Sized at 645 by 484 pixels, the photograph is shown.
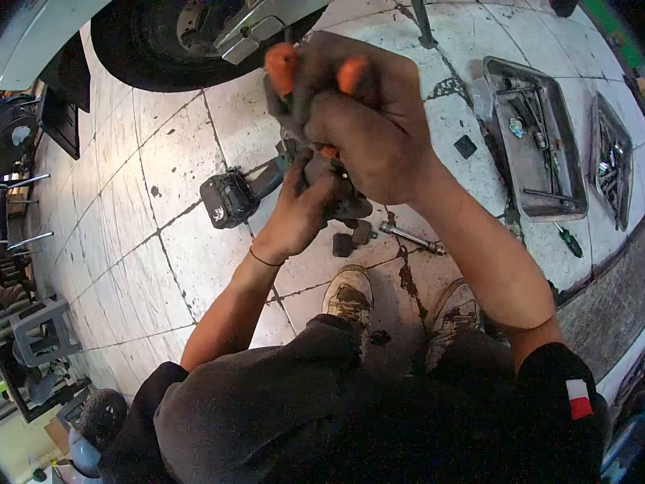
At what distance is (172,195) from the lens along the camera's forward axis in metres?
0.59

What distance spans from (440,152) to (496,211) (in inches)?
7.31

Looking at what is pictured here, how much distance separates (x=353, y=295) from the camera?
481mm

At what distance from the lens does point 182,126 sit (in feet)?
1.83

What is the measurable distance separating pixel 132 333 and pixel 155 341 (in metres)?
0.16

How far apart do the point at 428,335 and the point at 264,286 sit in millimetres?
422

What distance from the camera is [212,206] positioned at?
1.600ft

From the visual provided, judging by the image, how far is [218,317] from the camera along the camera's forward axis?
0.27 meters

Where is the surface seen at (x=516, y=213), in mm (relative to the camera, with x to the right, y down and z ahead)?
(450, -70, 443)

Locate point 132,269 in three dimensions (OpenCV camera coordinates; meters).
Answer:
(-0.648, 0.089, 0.660)

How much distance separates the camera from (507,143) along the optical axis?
14.61 inches

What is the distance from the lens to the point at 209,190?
0.48 meters

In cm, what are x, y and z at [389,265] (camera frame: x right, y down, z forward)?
(14.3, 4.9, 51.8)

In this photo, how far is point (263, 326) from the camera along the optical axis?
1.929ft

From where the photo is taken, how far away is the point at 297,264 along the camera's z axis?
0.55 meters

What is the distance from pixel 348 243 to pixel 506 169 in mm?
419
